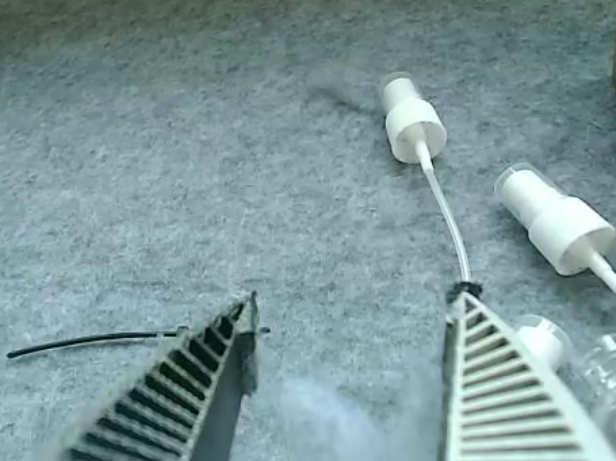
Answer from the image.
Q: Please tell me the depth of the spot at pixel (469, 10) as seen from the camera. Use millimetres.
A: 319 mm
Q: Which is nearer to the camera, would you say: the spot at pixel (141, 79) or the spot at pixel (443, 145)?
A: the spot at pixel (443, 145)
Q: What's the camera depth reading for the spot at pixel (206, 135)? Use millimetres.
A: 302 mm
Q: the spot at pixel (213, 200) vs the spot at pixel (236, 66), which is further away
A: the spot at pixel (236, 66)
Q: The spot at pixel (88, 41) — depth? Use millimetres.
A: 376 mm
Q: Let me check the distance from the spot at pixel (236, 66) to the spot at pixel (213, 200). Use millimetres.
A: 94 mm
